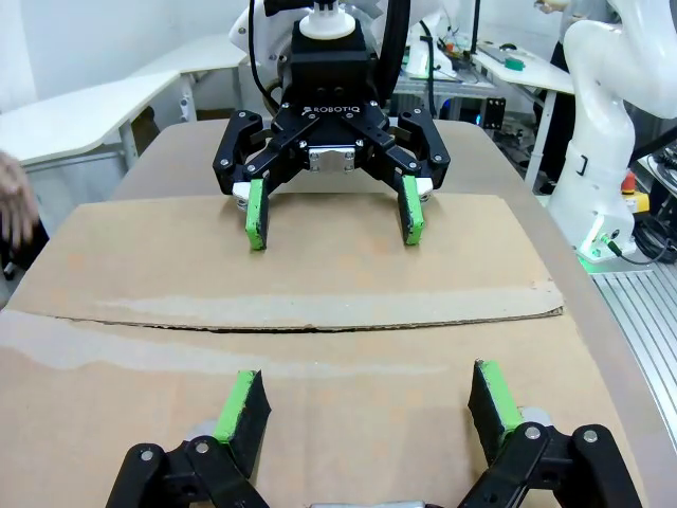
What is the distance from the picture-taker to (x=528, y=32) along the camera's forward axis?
2509 millimetres

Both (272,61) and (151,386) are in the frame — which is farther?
(272,61)

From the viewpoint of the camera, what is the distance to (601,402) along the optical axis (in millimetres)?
134

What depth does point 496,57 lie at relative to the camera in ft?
5.41

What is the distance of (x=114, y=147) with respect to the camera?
0.88 m

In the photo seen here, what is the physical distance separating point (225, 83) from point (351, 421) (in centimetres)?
287.3

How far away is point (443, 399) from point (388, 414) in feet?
0.08

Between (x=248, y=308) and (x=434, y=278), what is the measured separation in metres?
0.10

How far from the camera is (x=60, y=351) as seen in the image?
153 millimetres

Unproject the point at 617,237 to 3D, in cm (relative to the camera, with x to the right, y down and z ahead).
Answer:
(51.4, -4.1, 57.7)

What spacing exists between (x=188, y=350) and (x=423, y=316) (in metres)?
0.12

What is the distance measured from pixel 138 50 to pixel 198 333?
7.663 ft

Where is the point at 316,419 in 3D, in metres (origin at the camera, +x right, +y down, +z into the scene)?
(-0.009, 0.066, 0.149)

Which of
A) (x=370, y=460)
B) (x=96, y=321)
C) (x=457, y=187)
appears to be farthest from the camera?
(x=457, y=187)

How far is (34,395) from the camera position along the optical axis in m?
0.13

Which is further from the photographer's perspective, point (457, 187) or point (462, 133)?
point (462, 133)

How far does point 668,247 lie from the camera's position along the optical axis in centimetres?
58.8

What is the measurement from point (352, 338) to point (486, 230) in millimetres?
127

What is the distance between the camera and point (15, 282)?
1526 millimetres

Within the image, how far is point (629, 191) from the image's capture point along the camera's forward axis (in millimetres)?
634

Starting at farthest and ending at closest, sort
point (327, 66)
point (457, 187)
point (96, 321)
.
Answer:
point (457, 187) → point (327, 66) → point (96, 321)

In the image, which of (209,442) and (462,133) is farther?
(462,133)

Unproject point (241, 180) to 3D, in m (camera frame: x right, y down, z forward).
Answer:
(-0.061, -0.050, 0.234)
